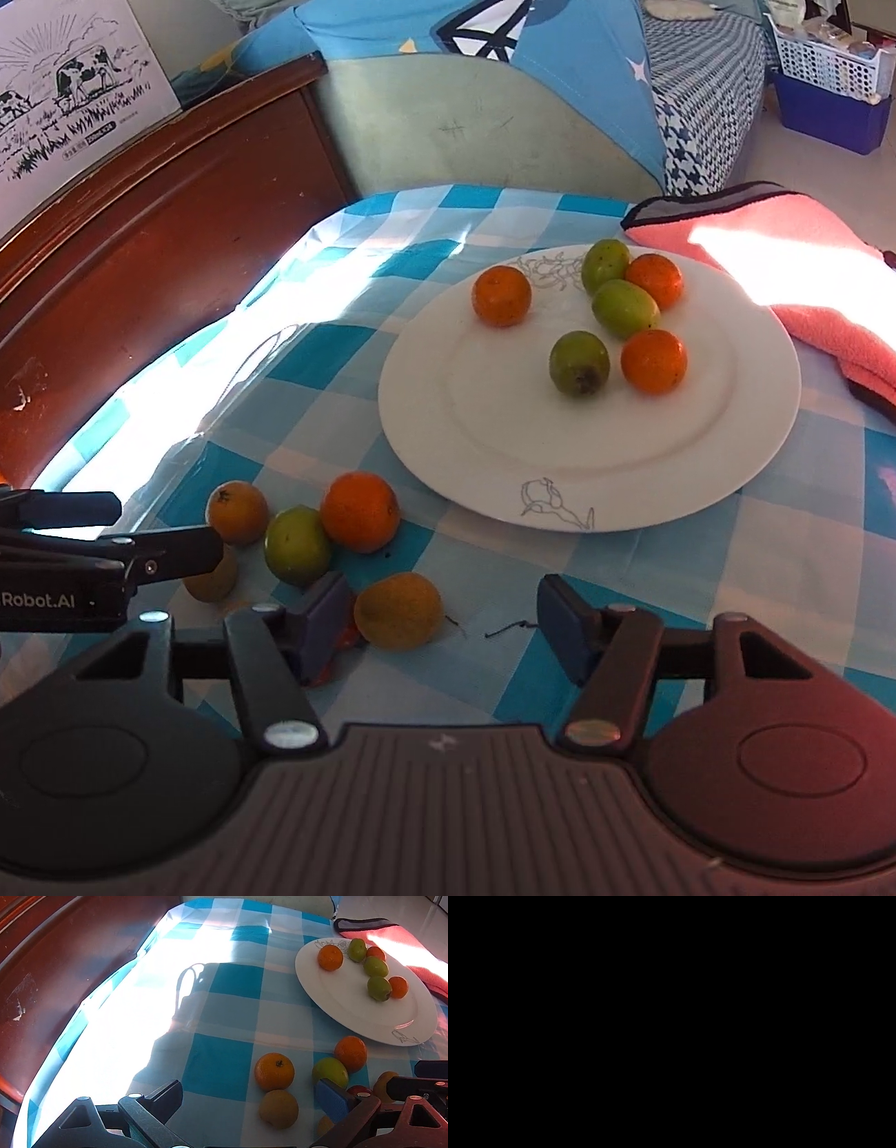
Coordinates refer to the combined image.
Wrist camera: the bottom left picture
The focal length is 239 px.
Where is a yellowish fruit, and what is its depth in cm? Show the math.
Location: (278, 1109)
Edge pixels: (269, 1125), (288, 1092)
Span in pixels = √((288 − 269)² + (1125 − 1092)²) = 38 px
Real span ≈ 2.8 cm
Depth = focal length × real span / span in pixels = 239 × 2.8 / 38 = 17.6 cm
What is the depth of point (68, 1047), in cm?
19.1
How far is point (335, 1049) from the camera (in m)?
0.199
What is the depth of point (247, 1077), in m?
0.196
